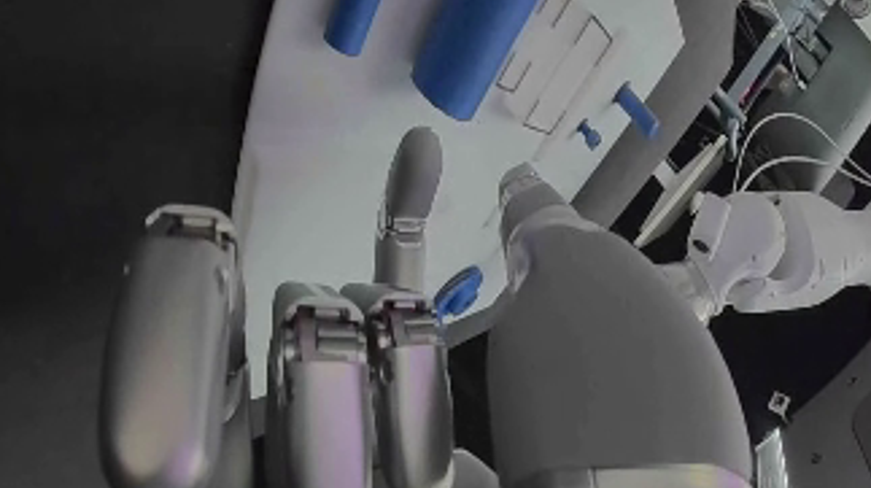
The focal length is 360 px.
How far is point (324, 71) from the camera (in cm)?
13.1
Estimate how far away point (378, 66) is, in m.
0.145
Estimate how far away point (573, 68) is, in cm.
19.9
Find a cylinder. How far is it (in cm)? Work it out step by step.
Position in the image: (475, 22)
Edge pixels: (437, 5), (512, 47)
Size in the image = sqrt((512 - 437)^2 + (47 - 5)^2) = 86 px
Actual size: about 3.3 cm
Distance from the camera = focal length * actual size / size in the image = 360 * 3.3 / 86 = 13.8 cm
